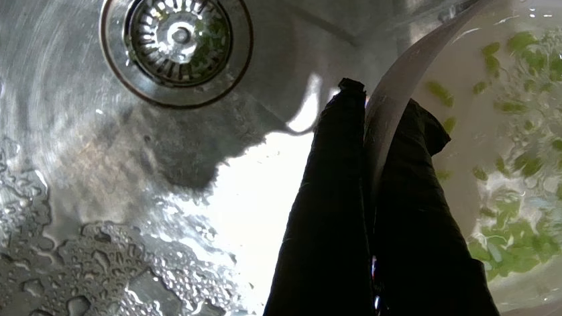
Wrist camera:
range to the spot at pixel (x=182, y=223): 41 cm
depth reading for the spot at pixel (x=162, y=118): 39 cm
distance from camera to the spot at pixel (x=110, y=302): 42 cm
